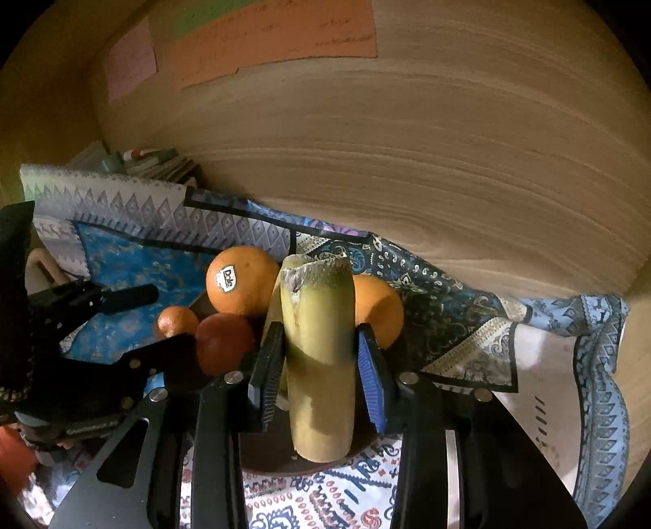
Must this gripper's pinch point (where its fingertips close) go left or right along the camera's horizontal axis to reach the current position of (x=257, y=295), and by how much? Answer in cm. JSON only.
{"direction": "left", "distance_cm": 4.8}

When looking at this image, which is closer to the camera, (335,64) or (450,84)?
(450,84)

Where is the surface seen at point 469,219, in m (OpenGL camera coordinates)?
(0.122, 0.041, -0.175)

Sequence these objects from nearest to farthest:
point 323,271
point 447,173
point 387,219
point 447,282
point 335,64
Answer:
1. point 323,271
2. point 335,64
3. point 447,173
4. point 447,282
5. point 387,219

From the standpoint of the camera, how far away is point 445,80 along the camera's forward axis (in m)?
0.113

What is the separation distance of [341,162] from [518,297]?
20.1 centimetres

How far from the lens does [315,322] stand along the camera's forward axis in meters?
0.099

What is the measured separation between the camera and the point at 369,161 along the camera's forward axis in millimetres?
181

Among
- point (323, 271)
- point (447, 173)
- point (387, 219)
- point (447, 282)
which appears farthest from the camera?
point (387, 219)

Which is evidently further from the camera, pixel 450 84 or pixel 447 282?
pixel 447 282

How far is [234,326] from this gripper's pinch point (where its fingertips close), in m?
0.068

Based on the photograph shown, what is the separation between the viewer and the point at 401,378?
75 millimetres

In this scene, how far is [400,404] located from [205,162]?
0.290 meters

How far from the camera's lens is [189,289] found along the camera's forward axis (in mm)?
251

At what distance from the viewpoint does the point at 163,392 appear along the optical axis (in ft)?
0.208

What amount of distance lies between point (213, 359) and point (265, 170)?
17.4 cm

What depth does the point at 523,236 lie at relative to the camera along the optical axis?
15.8cm

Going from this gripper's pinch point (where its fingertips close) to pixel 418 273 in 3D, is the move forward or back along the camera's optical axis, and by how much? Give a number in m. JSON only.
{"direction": "forward", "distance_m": 0.072}

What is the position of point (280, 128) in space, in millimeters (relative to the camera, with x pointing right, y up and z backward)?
(-33, 120, -189)

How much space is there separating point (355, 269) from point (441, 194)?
0.109 metres

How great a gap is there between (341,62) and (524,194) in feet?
0.540

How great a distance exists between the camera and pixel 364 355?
9.8 centimetres

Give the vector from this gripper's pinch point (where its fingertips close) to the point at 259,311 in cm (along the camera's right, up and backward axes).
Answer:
(-4.7, 0.4, -6.1)

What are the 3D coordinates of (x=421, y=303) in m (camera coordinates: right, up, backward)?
(0.096, -0.031, -0.220)

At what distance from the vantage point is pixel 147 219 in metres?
0.202

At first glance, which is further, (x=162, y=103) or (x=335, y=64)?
(x=162, y=103)

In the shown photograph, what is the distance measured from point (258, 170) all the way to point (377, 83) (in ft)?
0.464
